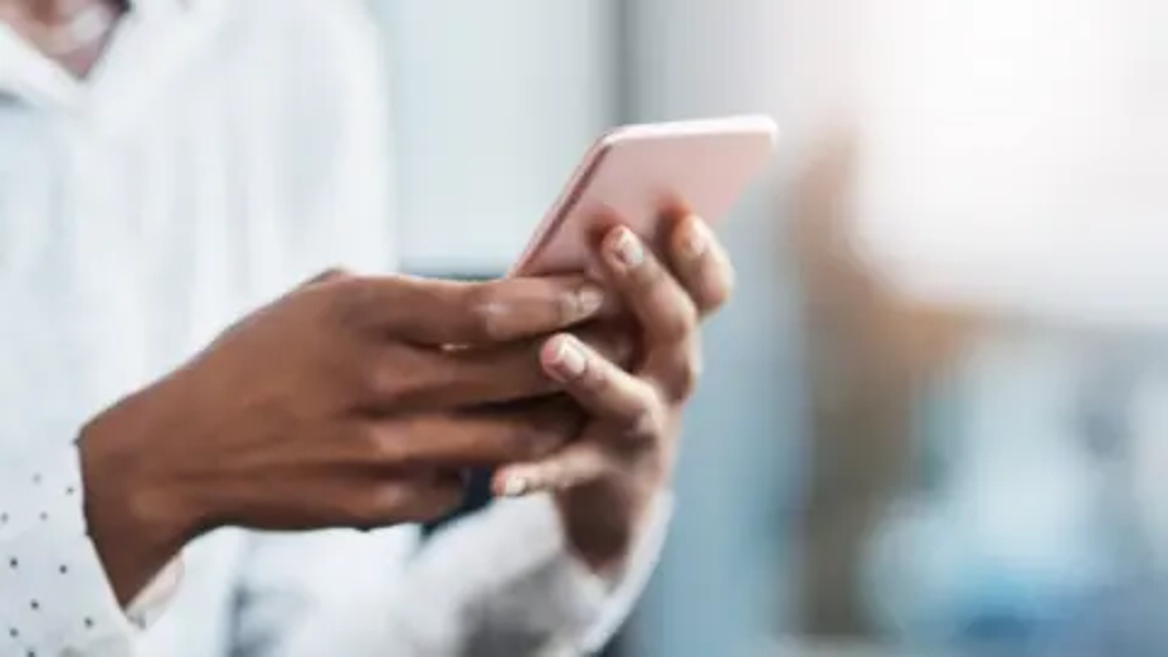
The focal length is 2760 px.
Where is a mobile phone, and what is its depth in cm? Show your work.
Pixel: (648, 186)
Endpoints: (512, 268), (775, 125)
Apparent span = sqrt((775 - 512)**2 + (268 - 125)**2) = 299 px
Real span ~ 9.5 cm
Distance = focal length * real span / apparent span = 2760 * 9.5 / 299 = 87.7 cm
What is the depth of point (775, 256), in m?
1.002
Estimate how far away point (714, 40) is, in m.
1.001
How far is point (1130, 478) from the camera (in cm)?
101.2
